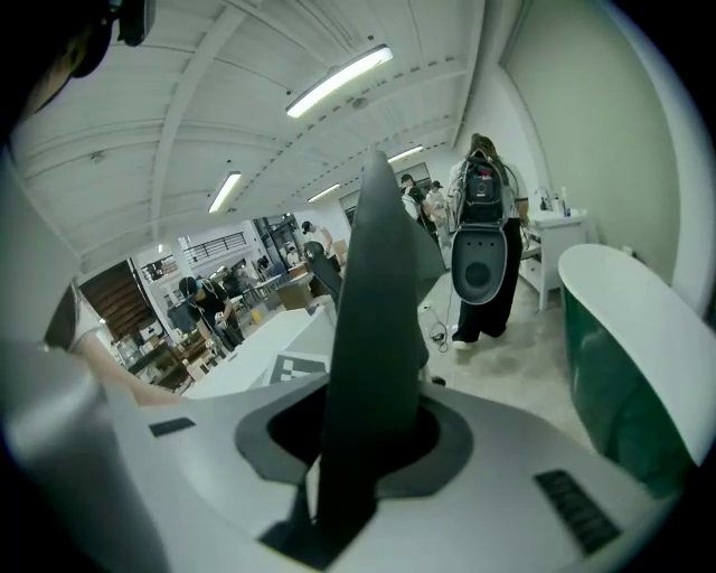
**Question:** Tell me how far it is between the surface at (457, 311) and the surface at (308, 160).
**Answer:** The surface at (457, 311) and the surface at (308, 160) sit about 12.4 feet from each other.

**Question:** Check whether the surface at (323, 188) lies at a greater depth than the surface at (457, 311).
**Answer:** Yes

**Question:** In terms of distance to the camera, which is greater: the surface at (440, 161) or the surface at (274, 142)?
**Answer:** Between the surface at (274, 142) and the surface at (440, 161), the one that lies farther from the camera is the surface at (440, 161).

**Question:** Quick one: the surface at (323, 270) or the surface at (307, 166), which is farther out from the camera?
**Answer:** Given the surface at (307, 166) and the surface at (323, 270), the farther one from the lens is the surface at (307, 166).

**Question:** what is distance of the surface at (308, 160) to the camera
**Answer:** The surface at (308, 160) appears at a camera distance of 9.6 feet.

**Question:** What's the straight distance from the surface at (323, 270) over to the surface at (274, 142)?
**Answer:** A string stretched from the surface at (323, 270) to the surface at (274, 142) would measure 7.6 feet.

